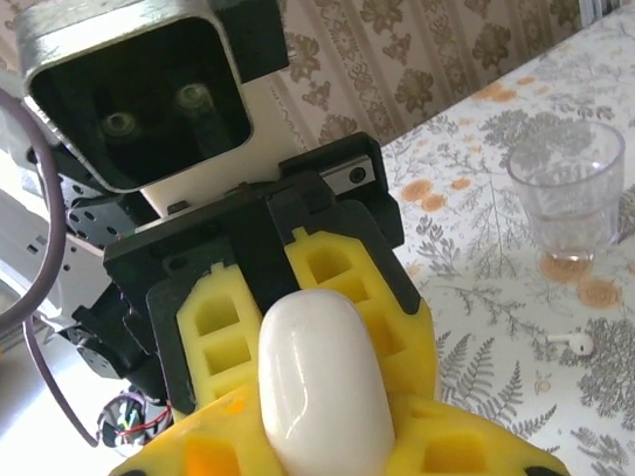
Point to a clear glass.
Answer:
(564, 201)

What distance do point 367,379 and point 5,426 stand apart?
0.728 metres

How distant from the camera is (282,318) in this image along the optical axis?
81 mm

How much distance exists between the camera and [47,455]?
1.730 feet

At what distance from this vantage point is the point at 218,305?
118mm

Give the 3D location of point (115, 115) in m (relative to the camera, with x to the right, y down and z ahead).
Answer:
(-0.045, -0.027, 0.102)

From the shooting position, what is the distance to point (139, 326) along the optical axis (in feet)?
0.472

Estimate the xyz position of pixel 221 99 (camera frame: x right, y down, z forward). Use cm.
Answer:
(-2.3, -3.3, 11.0)

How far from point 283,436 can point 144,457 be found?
0.067 feet

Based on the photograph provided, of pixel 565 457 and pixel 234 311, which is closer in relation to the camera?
pixel 234 311

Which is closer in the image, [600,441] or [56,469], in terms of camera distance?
[600,441]

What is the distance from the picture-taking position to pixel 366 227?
0.124 meters

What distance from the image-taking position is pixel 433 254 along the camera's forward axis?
1.533ft

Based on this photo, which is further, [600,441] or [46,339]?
[46,339]

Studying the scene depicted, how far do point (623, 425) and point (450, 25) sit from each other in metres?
0.612

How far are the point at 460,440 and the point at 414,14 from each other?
28.32 inches

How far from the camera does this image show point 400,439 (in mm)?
71

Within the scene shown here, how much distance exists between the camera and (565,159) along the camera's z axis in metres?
0.379
